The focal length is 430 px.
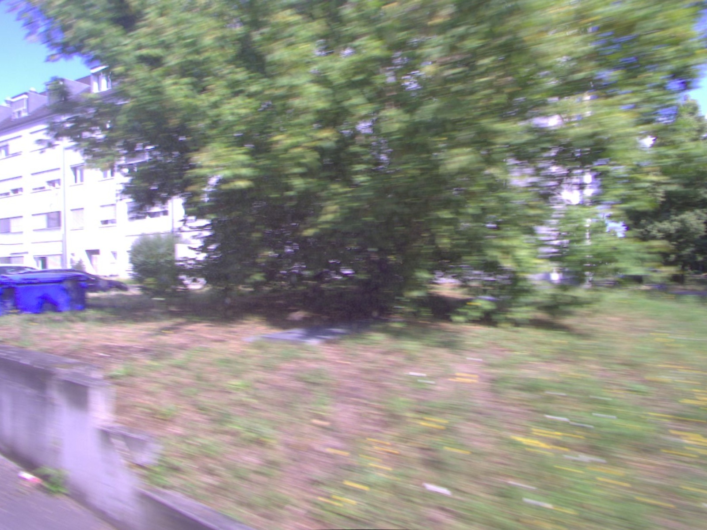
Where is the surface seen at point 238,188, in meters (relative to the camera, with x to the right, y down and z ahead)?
(-1.25, -0.80, 4.76)

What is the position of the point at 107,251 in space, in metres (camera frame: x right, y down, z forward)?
(-16.85, -0.86, 29.99)

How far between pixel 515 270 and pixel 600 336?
1384 mm

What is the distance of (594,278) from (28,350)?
555 centimetres

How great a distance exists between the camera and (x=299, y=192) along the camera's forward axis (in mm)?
5031

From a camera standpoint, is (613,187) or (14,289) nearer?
(613,187)

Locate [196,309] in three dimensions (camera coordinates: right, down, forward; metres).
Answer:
(-2.66, 0.72, 7.41)

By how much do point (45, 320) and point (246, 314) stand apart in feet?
9.18

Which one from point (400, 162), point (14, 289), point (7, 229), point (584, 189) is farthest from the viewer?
point (7, 229)

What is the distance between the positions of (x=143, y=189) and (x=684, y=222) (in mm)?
33163

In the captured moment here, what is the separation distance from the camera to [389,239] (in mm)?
6313

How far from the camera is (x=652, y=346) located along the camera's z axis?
4.76 metres

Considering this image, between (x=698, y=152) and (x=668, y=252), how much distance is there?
30454 mm

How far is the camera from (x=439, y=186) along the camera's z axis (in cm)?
434

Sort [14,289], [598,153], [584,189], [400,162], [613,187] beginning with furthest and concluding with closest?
[14,289]
[613,187]
[584,189]
[400,162]
[598,153]

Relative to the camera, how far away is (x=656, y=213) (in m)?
31.7

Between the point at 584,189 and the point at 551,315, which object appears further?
the point at 551,315

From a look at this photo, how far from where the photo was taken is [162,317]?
21.0 ft

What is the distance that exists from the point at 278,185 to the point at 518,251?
120 inches

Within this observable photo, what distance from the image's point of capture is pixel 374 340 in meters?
4.47

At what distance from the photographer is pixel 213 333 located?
4967 millimetres

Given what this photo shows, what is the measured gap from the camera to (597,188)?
5.85 metres

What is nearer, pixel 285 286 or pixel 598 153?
pixel 598 153
